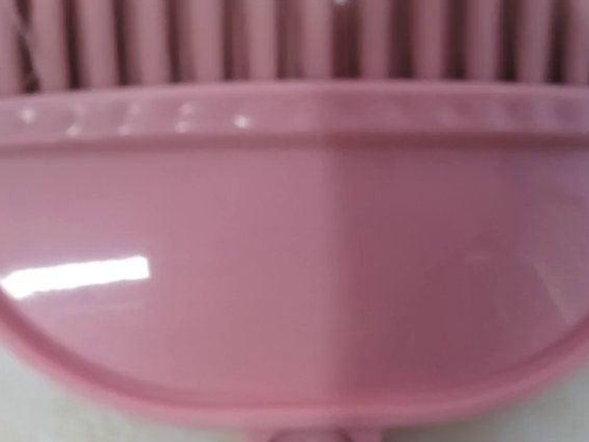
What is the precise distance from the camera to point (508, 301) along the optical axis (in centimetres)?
7.5

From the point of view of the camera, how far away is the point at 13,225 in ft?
0.243

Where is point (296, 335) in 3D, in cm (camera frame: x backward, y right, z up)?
(-7.7, 0.0, -1.7)

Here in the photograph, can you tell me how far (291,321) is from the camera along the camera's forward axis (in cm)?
7.6

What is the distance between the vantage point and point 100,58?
6.9cm

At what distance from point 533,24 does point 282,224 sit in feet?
0.145

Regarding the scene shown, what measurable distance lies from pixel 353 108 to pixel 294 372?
0.040 metres

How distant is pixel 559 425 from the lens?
0.092m

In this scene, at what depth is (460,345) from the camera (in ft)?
0.253

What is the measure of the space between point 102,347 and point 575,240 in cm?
7.3

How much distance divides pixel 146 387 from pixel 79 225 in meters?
0.027

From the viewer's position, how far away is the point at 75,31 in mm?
70

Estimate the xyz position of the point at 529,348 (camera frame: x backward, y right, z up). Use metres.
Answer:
(-0.077, 0.037, -0.020)

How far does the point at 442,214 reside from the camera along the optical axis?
72 mm

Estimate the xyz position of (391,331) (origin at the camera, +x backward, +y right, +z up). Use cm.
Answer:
(-7.7, 1.4, -1.6)

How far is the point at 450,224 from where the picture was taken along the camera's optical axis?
73mm

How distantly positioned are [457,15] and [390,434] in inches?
2.82

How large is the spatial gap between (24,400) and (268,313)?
0.179 feet
